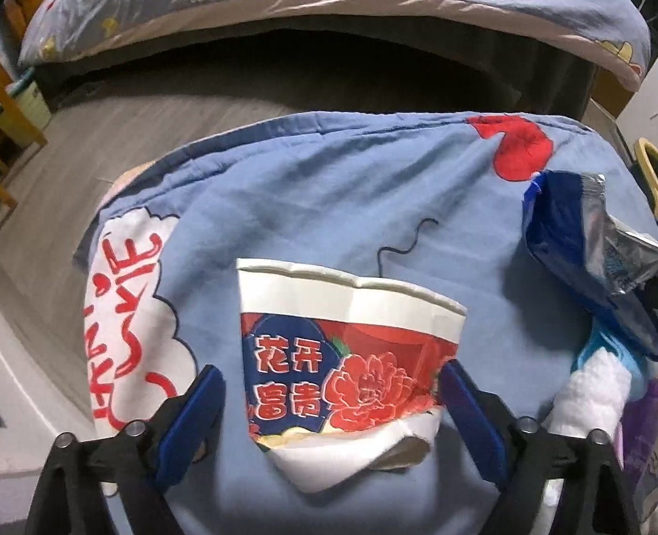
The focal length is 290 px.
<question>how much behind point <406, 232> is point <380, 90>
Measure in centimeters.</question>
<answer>About 41.4 centimetres.</answer>
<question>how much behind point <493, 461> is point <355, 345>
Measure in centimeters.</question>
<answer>About 4.2 centimetres.</answer>
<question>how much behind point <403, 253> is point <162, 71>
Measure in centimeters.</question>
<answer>About 49.0 centimetres.</answer>
